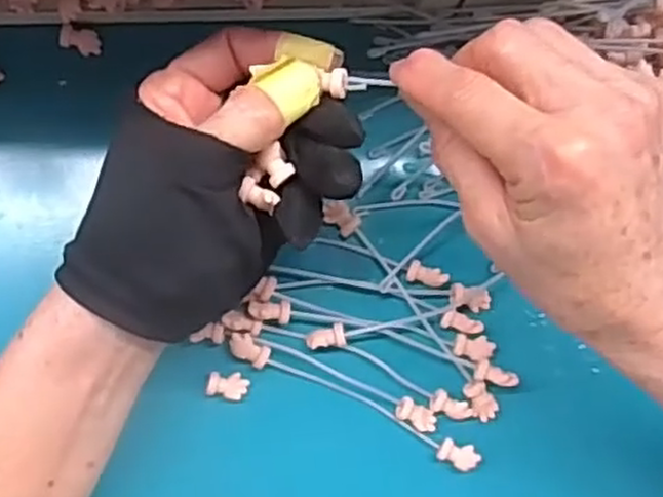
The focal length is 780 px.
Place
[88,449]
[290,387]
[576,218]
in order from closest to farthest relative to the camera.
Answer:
[576,218] < [88,449] < [290,387]

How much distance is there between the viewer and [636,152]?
24.7 cm

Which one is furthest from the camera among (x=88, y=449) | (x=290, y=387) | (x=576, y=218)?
(x=290, y=387)

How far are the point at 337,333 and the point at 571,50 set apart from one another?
0.16 m

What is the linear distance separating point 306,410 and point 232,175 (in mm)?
136

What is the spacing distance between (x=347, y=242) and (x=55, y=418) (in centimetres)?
15.4

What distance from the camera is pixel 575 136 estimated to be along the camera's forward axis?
0.24 m

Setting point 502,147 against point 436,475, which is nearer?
point 502,147

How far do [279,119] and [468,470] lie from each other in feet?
0.61

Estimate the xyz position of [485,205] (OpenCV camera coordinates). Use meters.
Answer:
(0.054, -0.015, 0.273)

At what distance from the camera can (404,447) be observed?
1.199 ft

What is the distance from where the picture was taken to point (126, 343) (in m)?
0.29

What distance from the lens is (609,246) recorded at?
0.831ft

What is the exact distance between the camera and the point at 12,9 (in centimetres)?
35.8

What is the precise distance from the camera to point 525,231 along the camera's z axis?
0.26 meters

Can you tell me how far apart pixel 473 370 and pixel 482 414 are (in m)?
0.02

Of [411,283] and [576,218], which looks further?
[411,283]

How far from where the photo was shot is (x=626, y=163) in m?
0.25

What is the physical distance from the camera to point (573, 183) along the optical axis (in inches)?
9.38

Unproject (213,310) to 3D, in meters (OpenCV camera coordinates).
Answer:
(-0.043, 0.023, 0.286)

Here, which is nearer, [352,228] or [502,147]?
[502,147]

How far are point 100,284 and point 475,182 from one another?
137 millimetres

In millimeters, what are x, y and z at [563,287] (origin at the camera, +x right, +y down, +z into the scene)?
(78, 13, 266)
